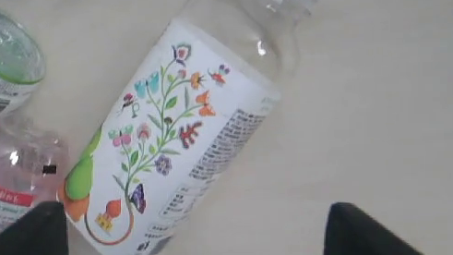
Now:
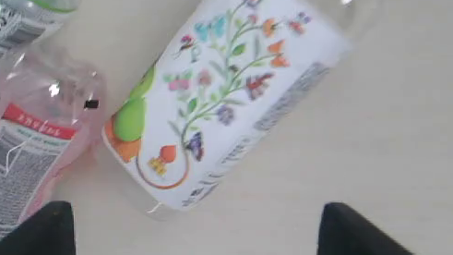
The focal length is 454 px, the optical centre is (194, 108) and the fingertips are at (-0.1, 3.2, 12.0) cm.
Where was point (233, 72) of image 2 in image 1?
[168, 123]
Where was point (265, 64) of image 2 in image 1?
[195, 114]
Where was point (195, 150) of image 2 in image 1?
[137, 202]
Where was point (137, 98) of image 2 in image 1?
[86, 157]
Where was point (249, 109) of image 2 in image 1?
[184, 157]
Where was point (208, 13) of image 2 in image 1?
[146, 72]
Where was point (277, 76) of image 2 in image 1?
[206, 124]
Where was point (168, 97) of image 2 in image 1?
[112, 153]
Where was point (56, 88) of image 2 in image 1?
[16, 155]
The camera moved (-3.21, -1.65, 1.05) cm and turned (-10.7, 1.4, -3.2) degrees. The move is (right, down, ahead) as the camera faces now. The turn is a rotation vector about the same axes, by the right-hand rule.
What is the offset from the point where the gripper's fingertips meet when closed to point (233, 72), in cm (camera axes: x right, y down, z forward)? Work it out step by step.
In image 1: (168, 123)
Lens distortion: small
With the camera's turn undone = (168, 123) rotated by (10.7, -1.4, 3.2) degrees = (158, 36)
Disparity in x = 158 - 233 = -75 px
Pixels from centre = 158 - 194 = -36 px
Depth = (focal length * move right - pixels from centre * move ahead) / disparity = (454 * (-3.21) - (-36) * 1.05) / (-75) = (-1457.34 - (-37.8)) / (-75) = -1419.54 / (-75) = 18.9 cm
Right of the camera = (x - centre x) * depth / focal length = (233 - 194) * 18.9 / 454 = 1.6 cm
Down from the camera = (y - centre y) * depth / focal length = (72 - 108) * 18.9 / 454 = -1.5 cm
Offset = (right, down, depth) - fingertips = (1.6, -1.5, 18.9) - (-0.1, 3.2, 12.0) = (1.7, -4.7, 6.9) cm
Would closing now pinch that exact spot? no
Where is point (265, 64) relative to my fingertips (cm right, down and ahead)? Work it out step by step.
In image 1: (195, 114)
Lens distortion: small
With the camera's turn undone = (195, 114) rotated by (10.7, -1.4, 3.2) degrees = (186, 28)
Disparity in x = 186 - 265 = -79 px
Pixels from centre = 186 - 194 = -8 px
Depth = (focal length * move right - pixels from centre * move ahead) / disparity = (454 * (-3.21) - (-8) * 1.05) / (-79) = (-1457.34 - (-8.4)) / (-79) = -1448.94 / (-79) = 18.3 cm
Right of the camera = (x - centre x) * depth / focal length = (265 - 194) * 18.3 / 454 = 2.9 cm
Down from the camera = (y - centre y) * depth / focal length = (64 - 108) * 18.3 / 454 = -1.8 cm
Offset = (right, down, depth) - fingertips = (2.9, -1.8, 18.3) - (-0.1, 3.2, 12.0) = (3.0, -5.0, 6.3) cm
Would closing now pinch that exact spot? no
